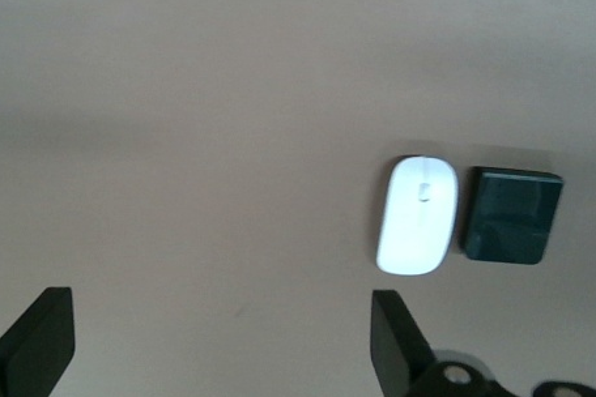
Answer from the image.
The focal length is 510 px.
What's the white mouse's width? A rough figure will do. Don't use digits. -> six centimetres
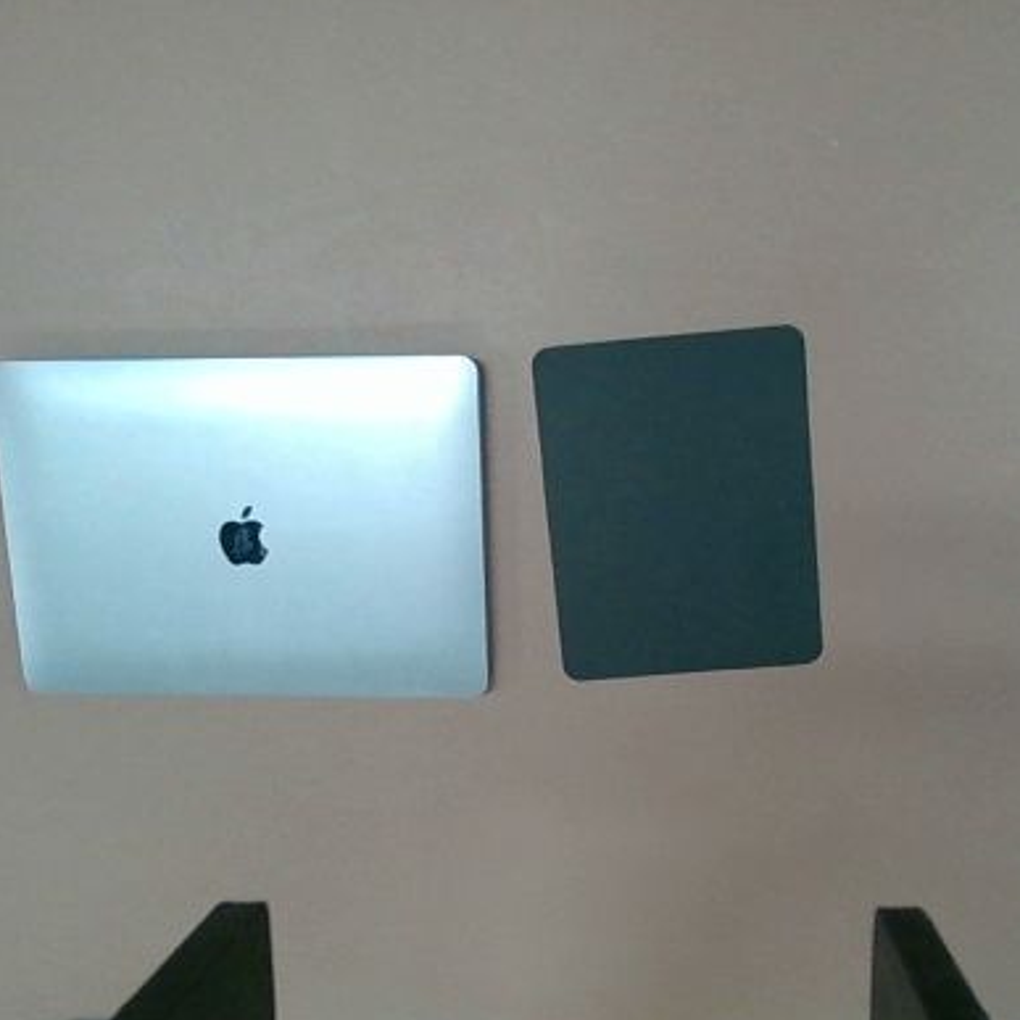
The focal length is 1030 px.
What's the laptop located at x=238, y=525's width? A rough figure will do. Don't use digits. -> twenty-one centimetres
